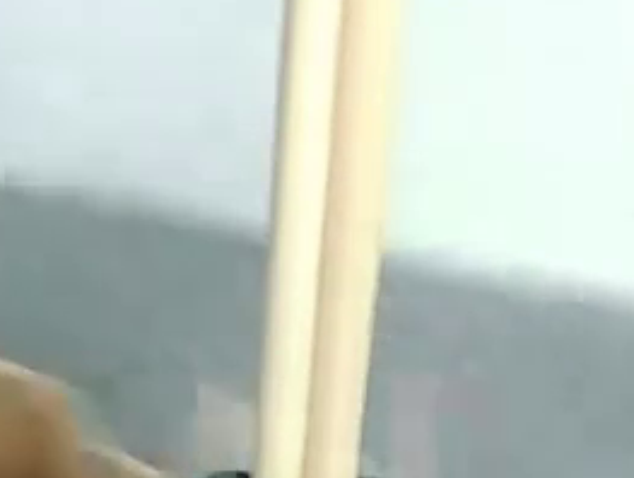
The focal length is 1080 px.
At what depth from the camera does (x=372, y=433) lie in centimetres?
42.7

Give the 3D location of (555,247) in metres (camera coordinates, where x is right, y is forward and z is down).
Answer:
(0.108, 0.489, 0.004)

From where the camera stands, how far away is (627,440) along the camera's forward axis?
1.370ft

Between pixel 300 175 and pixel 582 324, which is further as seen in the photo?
pixel 582 324

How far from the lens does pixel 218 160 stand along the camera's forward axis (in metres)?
0.52

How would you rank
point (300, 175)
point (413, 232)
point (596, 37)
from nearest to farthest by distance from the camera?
1. point (300, 175)
2. point (596, 37)
3. point (413, 232)

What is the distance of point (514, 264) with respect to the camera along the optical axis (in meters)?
0.48

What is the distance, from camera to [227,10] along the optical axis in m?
0.46

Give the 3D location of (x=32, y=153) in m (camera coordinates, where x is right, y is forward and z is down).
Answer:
(-0.141, 0.555, -0.042)

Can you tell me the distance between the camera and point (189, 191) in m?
0.53

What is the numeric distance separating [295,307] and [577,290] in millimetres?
374

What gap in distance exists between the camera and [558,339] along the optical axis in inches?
17.88

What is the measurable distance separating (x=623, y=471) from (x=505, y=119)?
0.493 feet

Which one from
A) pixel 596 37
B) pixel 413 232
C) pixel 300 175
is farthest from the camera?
pixel 413 232

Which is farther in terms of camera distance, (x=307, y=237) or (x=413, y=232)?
(x=413, y=232)

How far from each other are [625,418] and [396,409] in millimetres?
92

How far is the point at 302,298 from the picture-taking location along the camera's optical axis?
11.7 centimetres

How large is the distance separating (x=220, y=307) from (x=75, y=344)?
6.2 cm

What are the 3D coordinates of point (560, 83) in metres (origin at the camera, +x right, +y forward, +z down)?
(0.096, 0.428, -0.061)

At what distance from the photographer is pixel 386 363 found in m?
0.45

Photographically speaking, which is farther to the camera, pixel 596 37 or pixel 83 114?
pixel 83 114

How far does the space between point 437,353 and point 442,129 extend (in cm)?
9.6

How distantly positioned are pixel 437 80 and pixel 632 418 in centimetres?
15.8
